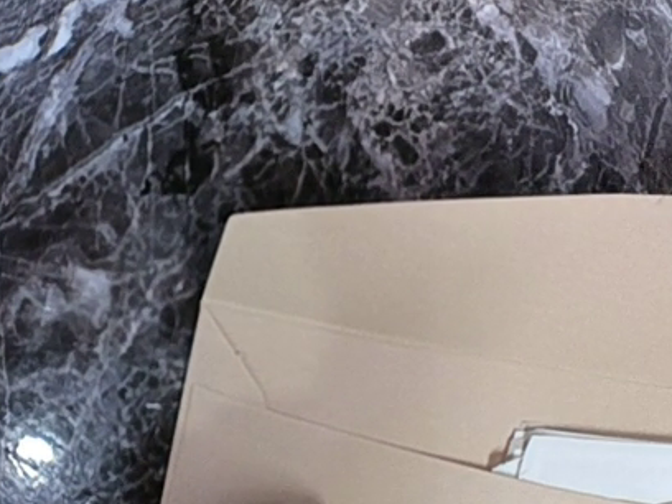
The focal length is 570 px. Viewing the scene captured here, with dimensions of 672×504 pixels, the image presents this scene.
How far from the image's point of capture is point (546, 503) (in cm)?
10.5

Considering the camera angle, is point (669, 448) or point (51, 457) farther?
point (669, 448)

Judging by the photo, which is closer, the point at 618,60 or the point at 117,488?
the point at 117,488

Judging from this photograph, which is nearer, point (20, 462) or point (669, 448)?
point (20, 462)

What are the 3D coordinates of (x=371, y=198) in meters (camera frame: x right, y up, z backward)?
(0.006, 0.010, -0.102)

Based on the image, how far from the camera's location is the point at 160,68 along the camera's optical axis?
0.312 feet

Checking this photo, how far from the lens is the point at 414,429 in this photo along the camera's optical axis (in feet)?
0.331

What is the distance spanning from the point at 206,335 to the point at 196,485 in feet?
0.092

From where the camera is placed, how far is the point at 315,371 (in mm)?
98

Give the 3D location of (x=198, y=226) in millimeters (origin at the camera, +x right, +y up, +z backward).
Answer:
(-24, 4, -96)

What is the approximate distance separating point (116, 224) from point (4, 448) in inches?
1.87

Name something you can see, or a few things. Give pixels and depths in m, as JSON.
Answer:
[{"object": "letter", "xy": [646, 465], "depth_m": 0.110}]

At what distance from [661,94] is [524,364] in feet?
0.239

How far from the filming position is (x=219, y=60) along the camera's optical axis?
0.320 ft

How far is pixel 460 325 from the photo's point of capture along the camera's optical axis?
0.103 meters

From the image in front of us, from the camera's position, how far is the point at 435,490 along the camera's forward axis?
0.101 meters

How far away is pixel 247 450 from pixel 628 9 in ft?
0.425

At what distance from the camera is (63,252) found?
0.091 m
